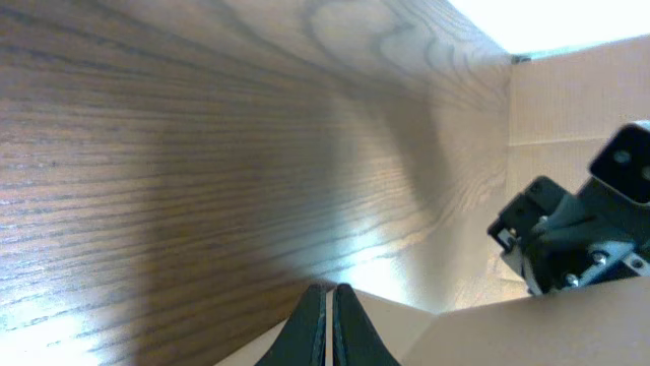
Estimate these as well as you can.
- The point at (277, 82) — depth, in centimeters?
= 24.7
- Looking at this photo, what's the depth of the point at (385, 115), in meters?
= 0.374
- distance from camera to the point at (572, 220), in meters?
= 0.214
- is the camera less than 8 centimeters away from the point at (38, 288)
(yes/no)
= no
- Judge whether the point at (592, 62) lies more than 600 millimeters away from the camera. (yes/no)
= yes
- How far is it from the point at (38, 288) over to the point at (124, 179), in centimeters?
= 6.0
